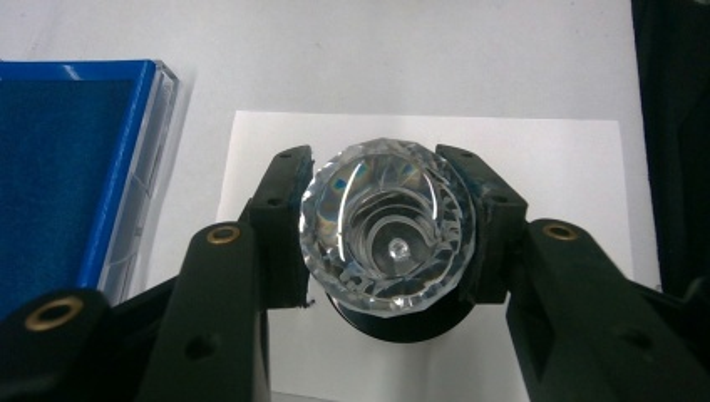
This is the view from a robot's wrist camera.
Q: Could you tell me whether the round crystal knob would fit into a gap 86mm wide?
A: Yes.
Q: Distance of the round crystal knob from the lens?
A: From the lens, the round crystal knob is about 87mm away.
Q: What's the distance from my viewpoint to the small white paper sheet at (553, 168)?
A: The camera sees the small white paper sheet at a depth of 130mm.
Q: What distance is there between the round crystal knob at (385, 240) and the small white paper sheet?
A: The segment joining the round crystal knob and the small white paper sheet has a length of 80mm.
